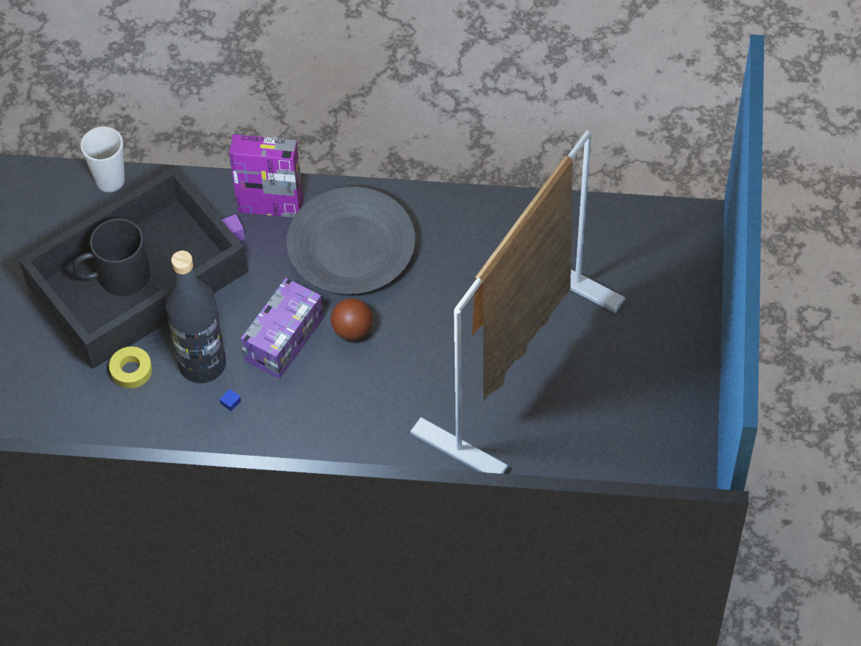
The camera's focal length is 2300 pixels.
Question: Looking at this photo, what's the depth of the ball at column 351, row 319 in centimeters? Round it.
Answer: 363

Question: Estimate the camera's range to the spot at pixel column 155, row 82. Answer in centimeters. Round it.
Answer: 502

Question: what is distance of the mug at column 117, row 258 to the camera
Answer in centimeters. Round it.
Answer: 376

Question: Between the box at column 266, row 175 and the spot at pixel column 199, row 108, which is further from where the shot was taken?
Answer: spot at pixel column 199, row 108

Question: What's the z-distance of the spot at pixel column 235, row 227 from the camera in centimeters? Round it.
Answer: 376

